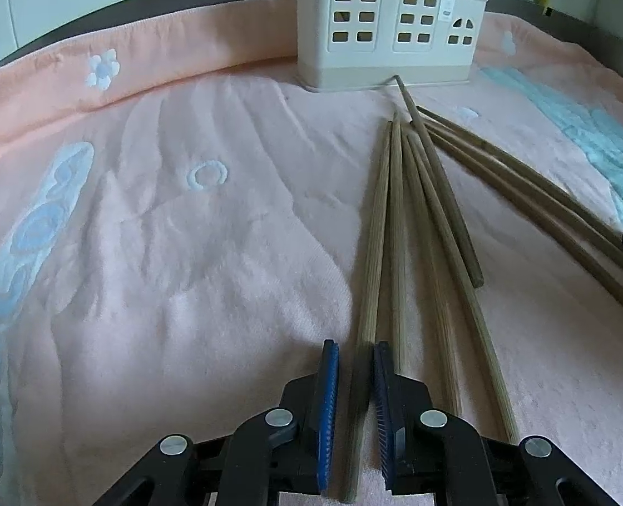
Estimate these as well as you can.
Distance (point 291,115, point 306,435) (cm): 23.7
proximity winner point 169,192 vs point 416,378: point 416,378
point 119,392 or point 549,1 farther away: point 549,1
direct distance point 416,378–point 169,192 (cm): 17.1
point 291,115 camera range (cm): 25.3
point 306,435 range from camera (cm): 6.9
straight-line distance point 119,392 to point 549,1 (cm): 74.6
